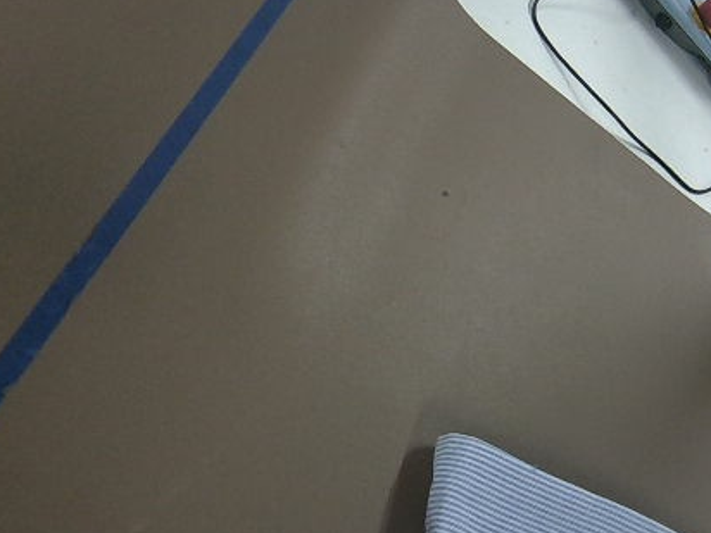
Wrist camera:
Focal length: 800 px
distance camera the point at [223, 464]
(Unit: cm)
31.0

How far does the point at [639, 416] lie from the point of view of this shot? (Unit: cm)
41.9

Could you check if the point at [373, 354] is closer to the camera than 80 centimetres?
Yes

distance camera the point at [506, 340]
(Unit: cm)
39.4

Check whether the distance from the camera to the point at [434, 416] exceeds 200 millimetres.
Yes

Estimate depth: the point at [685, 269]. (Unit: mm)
476

